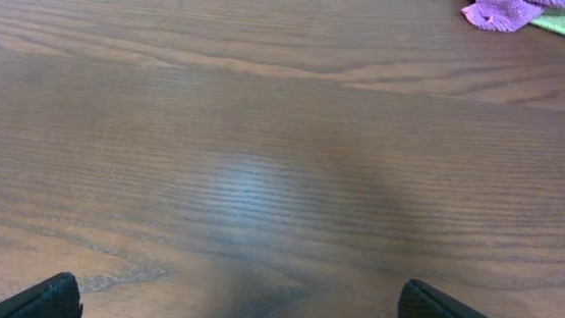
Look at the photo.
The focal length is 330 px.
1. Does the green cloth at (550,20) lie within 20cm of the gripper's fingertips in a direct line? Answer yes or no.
no
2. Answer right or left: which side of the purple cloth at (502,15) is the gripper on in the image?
left
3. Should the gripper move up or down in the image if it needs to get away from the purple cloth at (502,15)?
down
